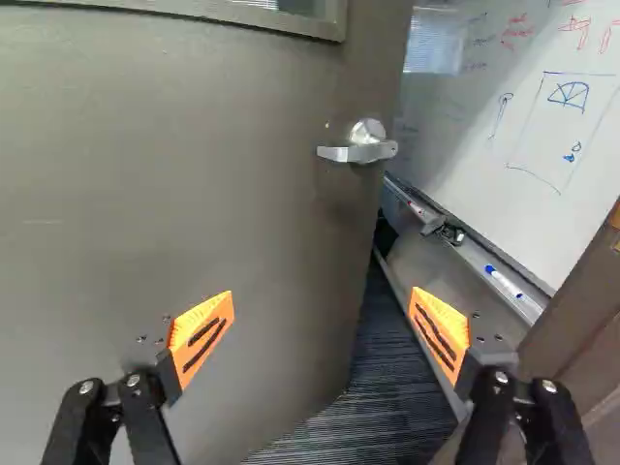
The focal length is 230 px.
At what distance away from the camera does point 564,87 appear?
490 millimetres

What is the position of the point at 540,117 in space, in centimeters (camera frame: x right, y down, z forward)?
(54.0, -30.4, 55.0)

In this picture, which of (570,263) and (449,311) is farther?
(570,263)

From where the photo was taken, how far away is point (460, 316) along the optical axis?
140 millimetres

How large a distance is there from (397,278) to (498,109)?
1034mm

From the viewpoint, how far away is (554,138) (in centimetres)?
51.8

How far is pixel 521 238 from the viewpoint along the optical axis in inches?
23.90

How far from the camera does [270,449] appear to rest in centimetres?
82.5

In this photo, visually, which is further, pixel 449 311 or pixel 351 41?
pixel 351 41

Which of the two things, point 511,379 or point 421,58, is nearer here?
point 511,379

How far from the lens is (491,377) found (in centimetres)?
10.3

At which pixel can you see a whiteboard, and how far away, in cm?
(524, 107), 58.8 cm

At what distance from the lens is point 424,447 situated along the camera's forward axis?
0.867 metres

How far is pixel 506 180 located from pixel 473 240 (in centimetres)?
21.2

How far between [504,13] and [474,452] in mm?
1017

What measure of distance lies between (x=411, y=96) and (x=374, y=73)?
935 millimetres

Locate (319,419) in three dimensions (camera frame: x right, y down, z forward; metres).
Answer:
(0.002, 0.708, 0.917)

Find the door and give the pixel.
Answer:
[183,184]

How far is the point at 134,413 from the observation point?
90 millimetres
